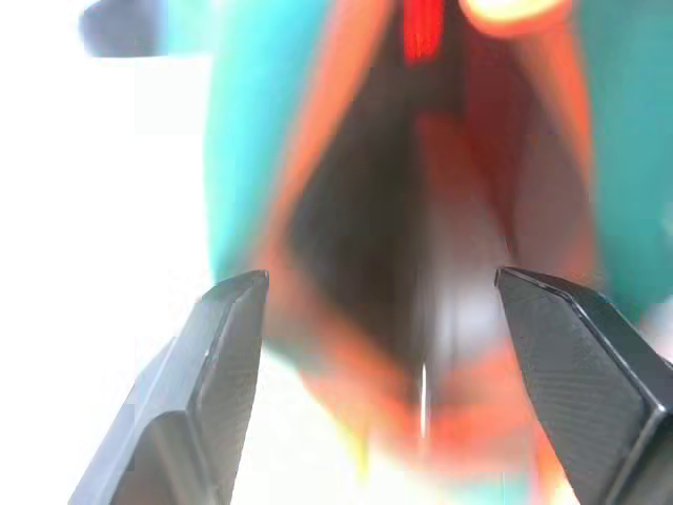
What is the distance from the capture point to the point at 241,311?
7.6cm

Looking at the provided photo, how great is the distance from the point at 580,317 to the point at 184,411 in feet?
0.213

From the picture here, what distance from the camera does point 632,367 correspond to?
0.062 meters

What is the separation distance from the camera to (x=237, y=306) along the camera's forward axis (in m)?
0.075

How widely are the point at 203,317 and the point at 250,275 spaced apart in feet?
0.051

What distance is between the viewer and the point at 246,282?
0.274ft

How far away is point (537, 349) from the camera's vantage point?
86 mm

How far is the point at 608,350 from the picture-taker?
2.57 inches

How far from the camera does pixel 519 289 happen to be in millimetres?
87

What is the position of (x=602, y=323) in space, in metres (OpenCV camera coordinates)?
(0.044, 0.012, 0.068)

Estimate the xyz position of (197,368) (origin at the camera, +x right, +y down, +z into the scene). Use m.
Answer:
(-0.021, 0.018, 0.063)

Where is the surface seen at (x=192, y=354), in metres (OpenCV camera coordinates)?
(-0.023, 0.016, 0.065)

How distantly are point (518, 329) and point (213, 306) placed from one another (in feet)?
0.212

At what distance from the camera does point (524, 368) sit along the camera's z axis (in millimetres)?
93

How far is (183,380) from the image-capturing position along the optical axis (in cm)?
6.1
